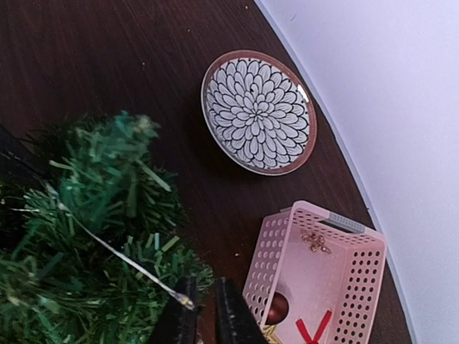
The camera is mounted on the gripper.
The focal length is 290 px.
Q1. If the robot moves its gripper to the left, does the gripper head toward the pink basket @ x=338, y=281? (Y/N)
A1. N

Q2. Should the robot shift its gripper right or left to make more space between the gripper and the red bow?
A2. left

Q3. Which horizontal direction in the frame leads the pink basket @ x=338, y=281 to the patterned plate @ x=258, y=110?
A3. left

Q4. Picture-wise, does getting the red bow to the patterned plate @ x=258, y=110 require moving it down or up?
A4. up

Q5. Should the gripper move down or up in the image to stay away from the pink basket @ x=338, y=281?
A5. up

